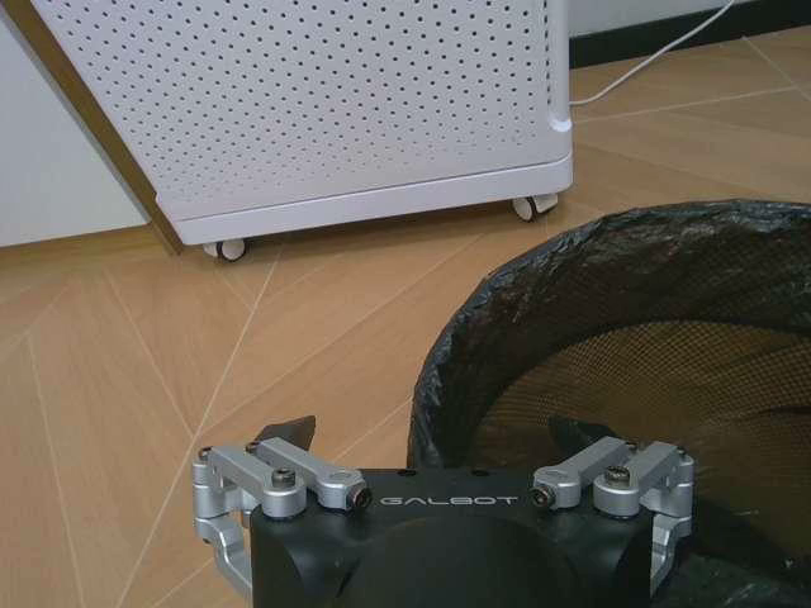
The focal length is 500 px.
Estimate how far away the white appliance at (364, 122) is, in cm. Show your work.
True size ≈ 57.0 cm
Endpoints: (113, 122), (570, 122)
Apparent size = 570 - 113 = 457 px
Depth = focal length · true size / apparent size = 500 · 57.0 / 457 = 62.4 cm
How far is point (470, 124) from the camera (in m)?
0.591
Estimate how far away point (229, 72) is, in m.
0.578
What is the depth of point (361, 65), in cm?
55.7
